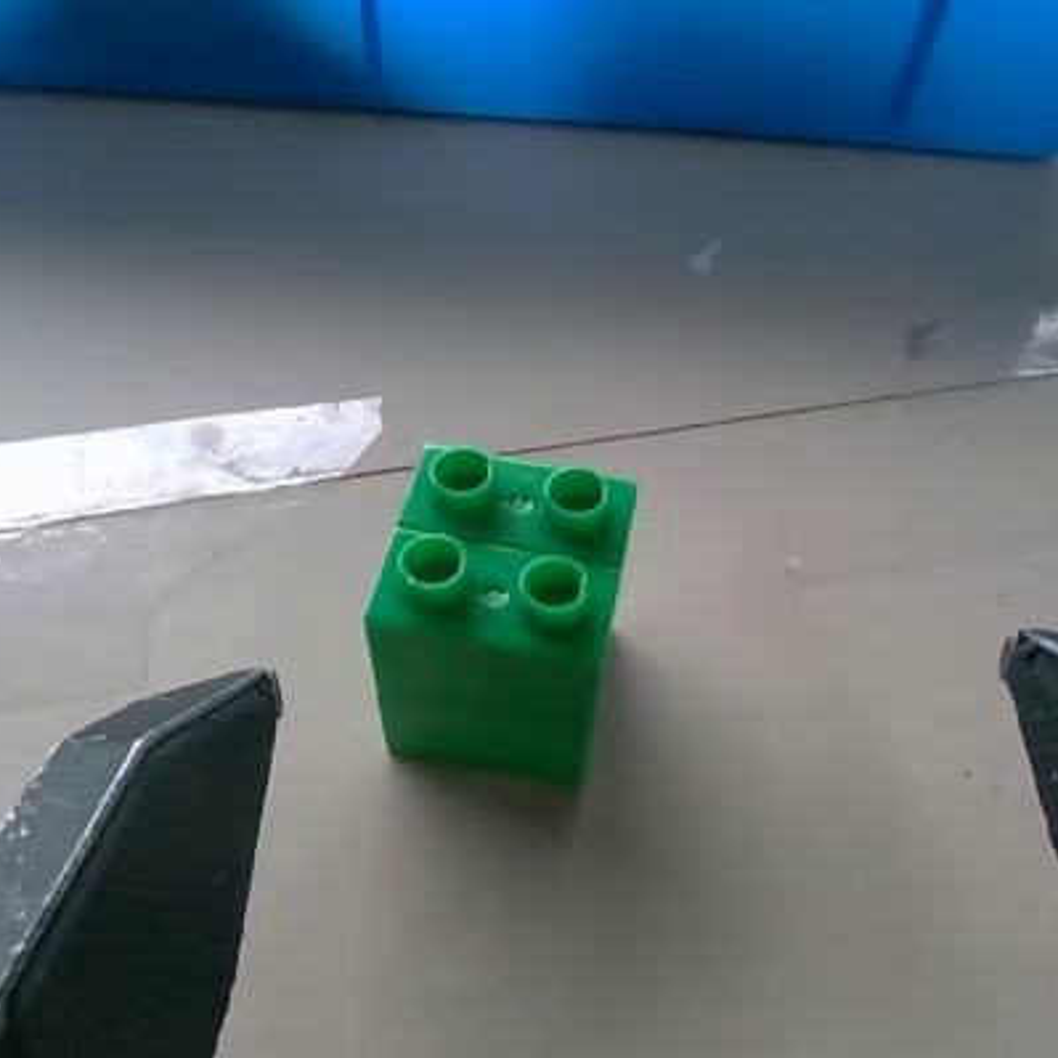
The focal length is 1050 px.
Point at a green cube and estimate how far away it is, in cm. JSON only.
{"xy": [499, 613], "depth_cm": 12.4}
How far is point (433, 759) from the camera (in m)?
0.153
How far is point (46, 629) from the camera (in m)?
0.161
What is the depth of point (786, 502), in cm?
18.6
